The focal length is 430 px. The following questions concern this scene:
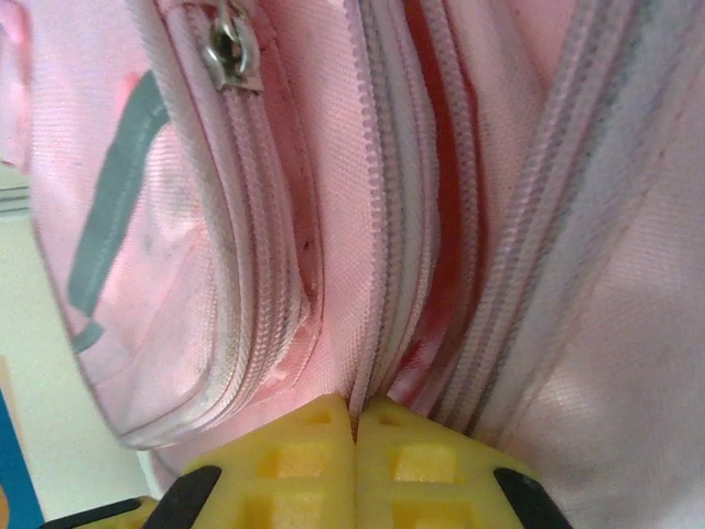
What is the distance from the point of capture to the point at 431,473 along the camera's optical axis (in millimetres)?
68

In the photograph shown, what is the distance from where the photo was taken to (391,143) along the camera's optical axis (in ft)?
0.239

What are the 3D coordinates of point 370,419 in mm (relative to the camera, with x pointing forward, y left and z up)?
(79, -4, -29)

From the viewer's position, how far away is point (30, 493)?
2.042 ft

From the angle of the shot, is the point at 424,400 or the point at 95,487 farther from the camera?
the point at 95,487

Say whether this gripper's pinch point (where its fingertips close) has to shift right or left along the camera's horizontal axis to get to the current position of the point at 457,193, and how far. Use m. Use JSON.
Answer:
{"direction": "right", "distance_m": 0.020}

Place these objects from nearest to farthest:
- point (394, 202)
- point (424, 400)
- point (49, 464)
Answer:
1. point (394, 202)
2. point (424, 400)
3. point (49, 464)

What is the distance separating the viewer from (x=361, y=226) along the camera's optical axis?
7.8 cm

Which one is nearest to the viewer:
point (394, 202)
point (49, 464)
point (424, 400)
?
point (394, 202)

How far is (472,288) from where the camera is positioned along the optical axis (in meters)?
0.089

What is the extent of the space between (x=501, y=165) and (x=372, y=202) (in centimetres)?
2.6

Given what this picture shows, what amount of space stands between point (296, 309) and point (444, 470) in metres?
0.046

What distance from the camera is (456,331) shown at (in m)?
0.092

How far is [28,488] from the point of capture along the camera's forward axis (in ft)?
2.042

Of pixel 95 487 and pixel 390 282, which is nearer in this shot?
pixel 390 282

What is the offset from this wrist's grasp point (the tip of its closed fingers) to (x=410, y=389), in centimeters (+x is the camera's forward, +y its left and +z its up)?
(0.5, -1.2, 0.5)

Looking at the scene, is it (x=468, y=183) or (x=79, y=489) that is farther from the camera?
(x=79, y=489)

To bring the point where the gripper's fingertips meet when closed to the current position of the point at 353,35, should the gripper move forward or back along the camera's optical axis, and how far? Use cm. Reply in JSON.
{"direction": "back", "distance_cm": 2.5}

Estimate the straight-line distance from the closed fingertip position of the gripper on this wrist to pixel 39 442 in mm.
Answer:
759

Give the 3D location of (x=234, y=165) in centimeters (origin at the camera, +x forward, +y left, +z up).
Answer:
(8.0, 2.1, 1.8)

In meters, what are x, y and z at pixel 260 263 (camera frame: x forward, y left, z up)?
(0.088, 0.018, 0.000)

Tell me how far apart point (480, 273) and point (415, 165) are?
0.088 ft

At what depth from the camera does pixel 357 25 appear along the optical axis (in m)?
0.069

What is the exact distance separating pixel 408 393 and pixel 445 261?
0.032 m

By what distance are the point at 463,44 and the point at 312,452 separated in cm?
7.5

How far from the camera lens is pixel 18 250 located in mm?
694
